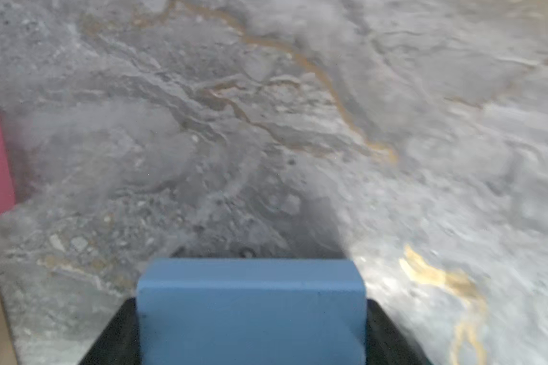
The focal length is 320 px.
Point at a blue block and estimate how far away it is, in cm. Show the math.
Location: (243, 324)
Endpoints: (139, 323), (365, 326)
Apparent size = √((365 - 139)² + (326 - 323)²) = 226 px
Physical size ≈ 5.8 cm
Depth = focal length · physical size / apparent size = 320 · 5.8 / 226 = 8.2 cm
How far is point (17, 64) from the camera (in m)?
0.098
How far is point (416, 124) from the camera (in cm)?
9.8
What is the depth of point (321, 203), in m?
0.102
